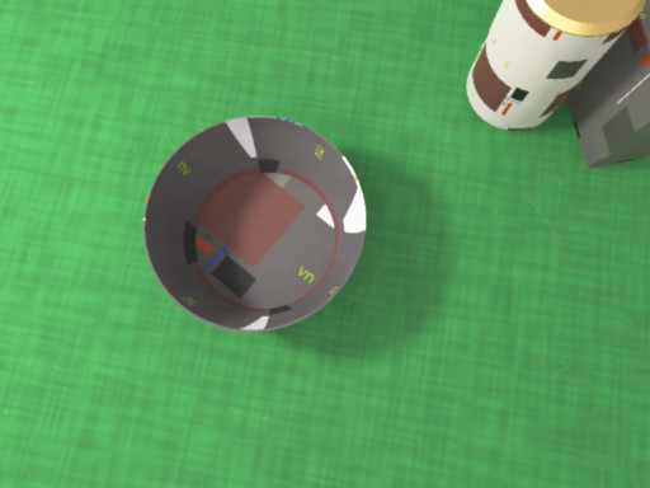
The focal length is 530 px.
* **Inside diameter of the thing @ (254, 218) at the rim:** 131 millimeters
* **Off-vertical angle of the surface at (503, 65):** 0°
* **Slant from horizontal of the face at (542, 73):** 90°
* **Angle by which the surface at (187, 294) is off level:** 74°
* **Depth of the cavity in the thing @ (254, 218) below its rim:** 53 millimeters
